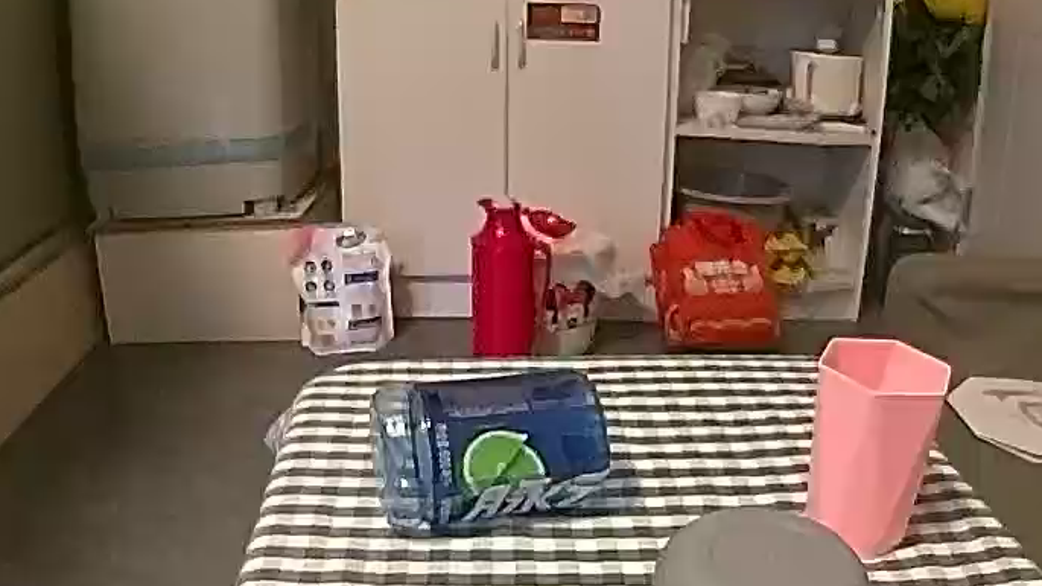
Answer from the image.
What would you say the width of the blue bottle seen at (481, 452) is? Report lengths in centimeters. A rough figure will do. 7 cm
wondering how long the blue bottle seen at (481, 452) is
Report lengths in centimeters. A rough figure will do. 11 cm
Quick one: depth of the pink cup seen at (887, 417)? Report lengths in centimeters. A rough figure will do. 40 cm
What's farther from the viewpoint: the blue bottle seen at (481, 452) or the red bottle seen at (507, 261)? the red bottle
